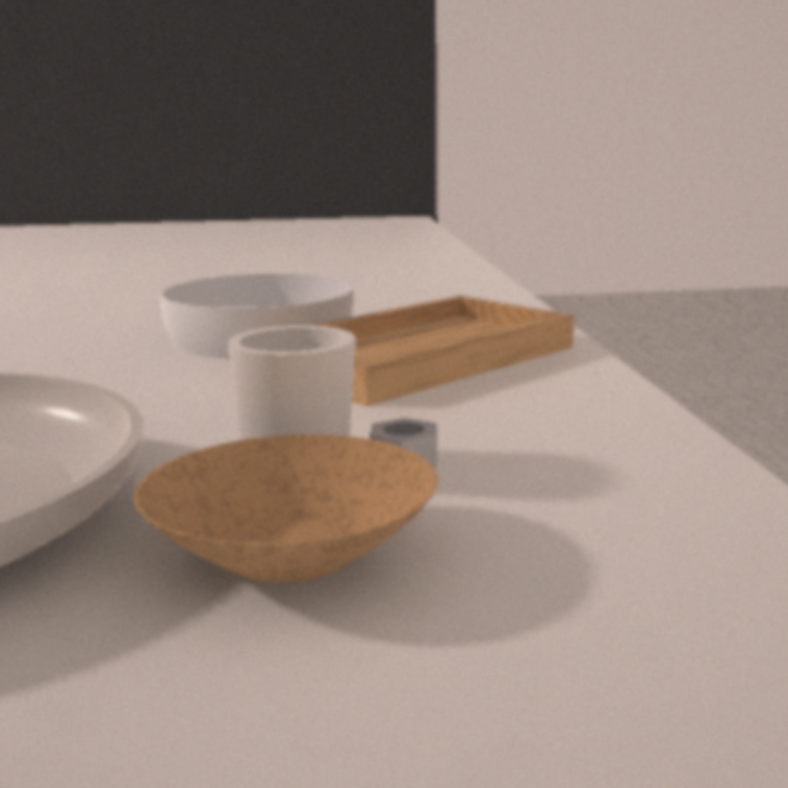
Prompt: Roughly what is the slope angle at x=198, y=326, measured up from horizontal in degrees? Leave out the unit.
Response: 82

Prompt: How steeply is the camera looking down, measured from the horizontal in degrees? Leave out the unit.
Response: 16

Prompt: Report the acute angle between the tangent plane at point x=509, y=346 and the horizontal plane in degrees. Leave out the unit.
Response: 90

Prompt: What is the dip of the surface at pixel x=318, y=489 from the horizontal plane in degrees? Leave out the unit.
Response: 39

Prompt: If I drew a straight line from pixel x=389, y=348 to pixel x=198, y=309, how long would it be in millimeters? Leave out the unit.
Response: 106

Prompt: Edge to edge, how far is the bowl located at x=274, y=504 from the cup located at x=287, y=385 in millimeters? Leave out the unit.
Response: 13

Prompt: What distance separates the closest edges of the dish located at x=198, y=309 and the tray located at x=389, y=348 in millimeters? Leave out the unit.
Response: 7

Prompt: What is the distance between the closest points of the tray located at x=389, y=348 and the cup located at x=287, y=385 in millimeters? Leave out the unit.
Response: 59

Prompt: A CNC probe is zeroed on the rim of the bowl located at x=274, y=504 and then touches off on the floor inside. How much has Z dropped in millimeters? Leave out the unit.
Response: 21

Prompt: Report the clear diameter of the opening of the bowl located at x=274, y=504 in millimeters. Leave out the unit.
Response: 90

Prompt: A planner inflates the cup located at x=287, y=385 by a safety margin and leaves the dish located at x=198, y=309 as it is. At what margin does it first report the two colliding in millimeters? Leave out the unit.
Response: 146

